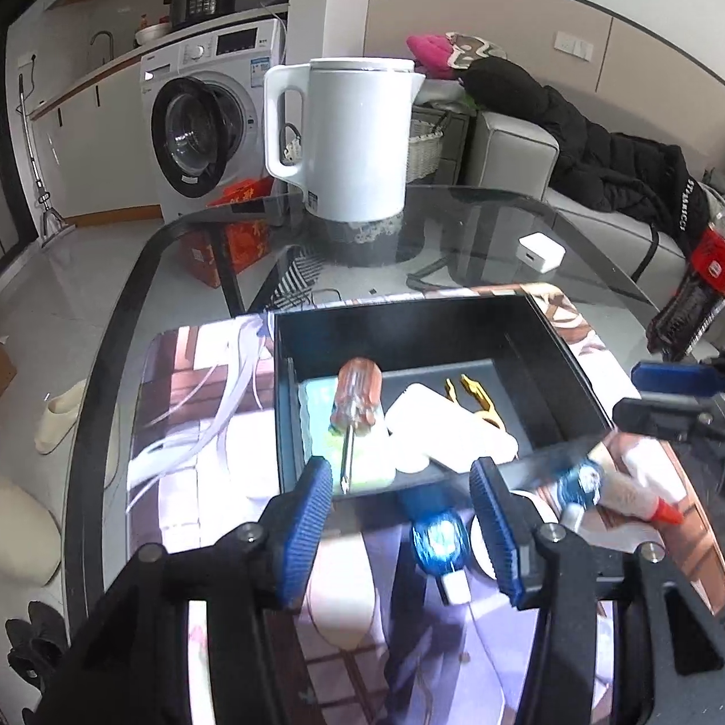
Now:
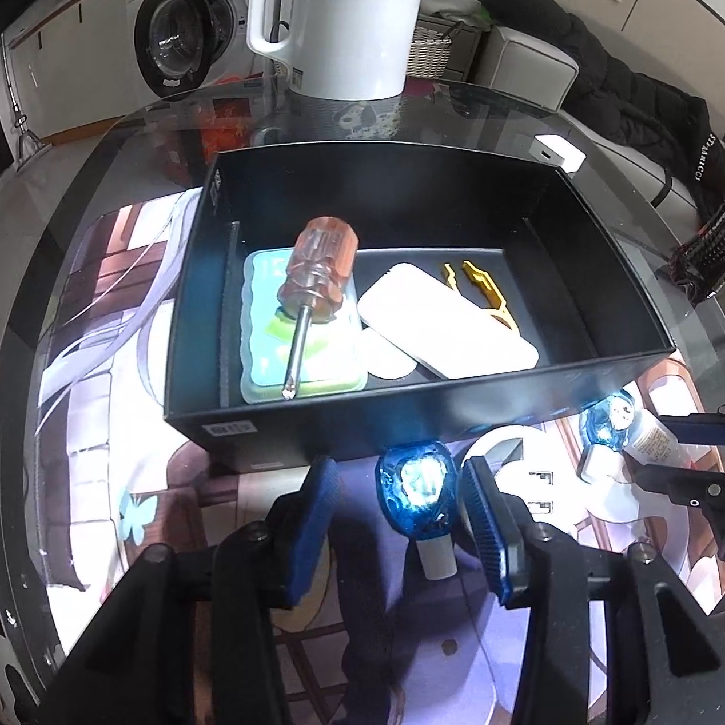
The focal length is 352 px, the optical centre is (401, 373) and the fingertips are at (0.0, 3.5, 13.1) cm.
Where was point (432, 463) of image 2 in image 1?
[449, 525]
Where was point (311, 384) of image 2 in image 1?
[358, 480]
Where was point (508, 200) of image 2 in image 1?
[492, 324]
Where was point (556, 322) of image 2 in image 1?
[533, 416]
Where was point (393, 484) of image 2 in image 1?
[422, 541]
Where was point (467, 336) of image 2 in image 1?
[465, 436]
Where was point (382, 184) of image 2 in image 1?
[396, 328]
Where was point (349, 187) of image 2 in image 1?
[372, 332]
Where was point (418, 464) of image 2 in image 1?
[439, 526]
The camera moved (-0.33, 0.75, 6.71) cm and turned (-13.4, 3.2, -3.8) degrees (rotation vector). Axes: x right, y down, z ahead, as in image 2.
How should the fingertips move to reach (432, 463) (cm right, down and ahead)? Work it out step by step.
Match in image 1: (449, 525)
Lens distortion: too large to triangulate
Estimated depth ≈ 13.1 cm
Right of the camera ≈ 1.2 cm
Down from the camera ≈ 3.5 cm
From the fingertips = (right, down, depth) − fingertips = (1.2, 3.5, 13.1) − (0.0, 3.5, 13.1) = (1.2, 0.0, 0.0) cm
Is that point where the fingertips would close? yes
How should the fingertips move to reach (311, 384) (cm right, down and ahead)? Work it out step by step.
Match in image 1: (358, 480)
Lens distortion: small
Without the rotation = (358, 480) rotated by (13.4, -3.2, 3.8) degrees = (336, 392)
Shift in x = 336 − 311 = 25 px
Pixels from centre = 336 − 401 = -65 px
Depth = (focal length × move right − pixels from centre × move ahead) / shift = (352 × (-0.33) − (-65) × 6.71) / 25 = (-116.16 − (-436.15)) / 25 = 319.99 / 25 = 12.8 cm
Right of the camera = (x − centre x) × depth / focal length = (311 − 401) × 12.8 / 352 = -3.3 cm
Down from the camera = (y − centre y) × depth / focal length = (384 − 373) × 12.8 / 352 = 0.4 cm
From the fingertips = (right, down, depth) − fingertips = (-3.3, 0.4, 12.8) − (0.0, 3.5, 13.1) = (-3.3, -3.1, -0.3) cm
Is that point where the fingertips would close? no
